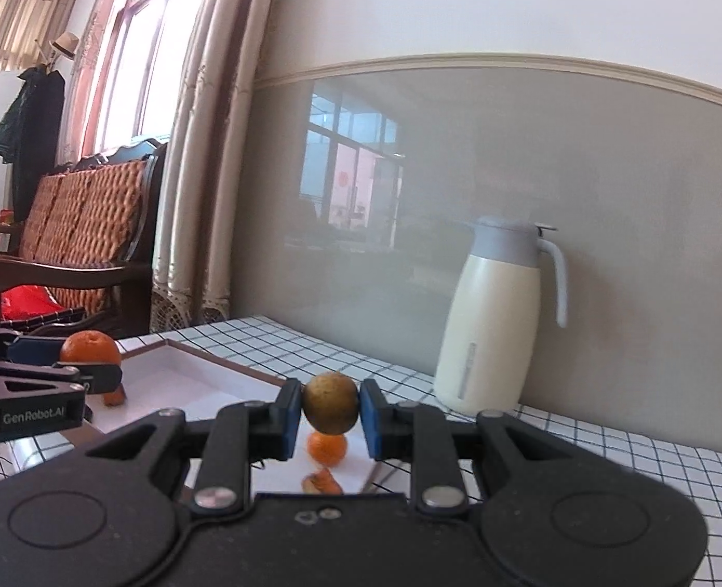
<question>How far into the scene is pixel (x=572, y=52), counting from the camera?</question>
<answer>Approximately 0.486 m.</answer>
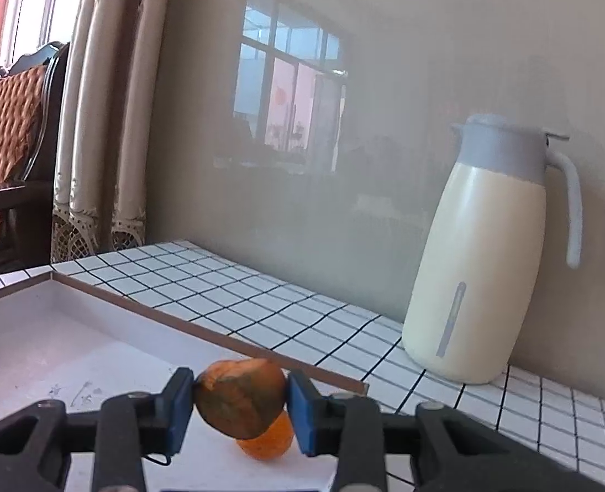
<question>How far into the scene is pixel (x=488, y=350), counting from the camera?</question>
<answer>Approximately 0.392 m.</answer>
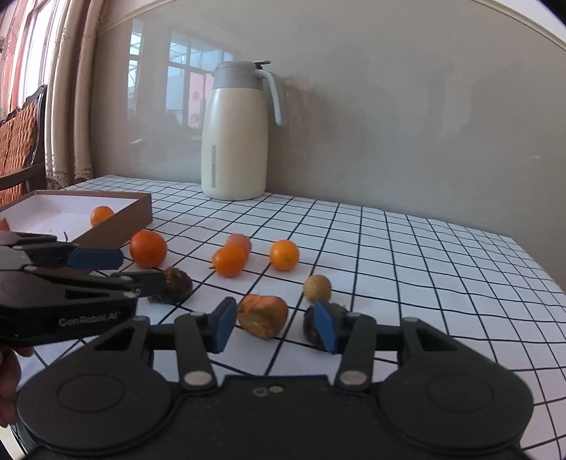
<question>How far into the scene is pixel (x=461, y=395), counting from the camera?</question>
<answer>Approximately 0.043 m.</answer>
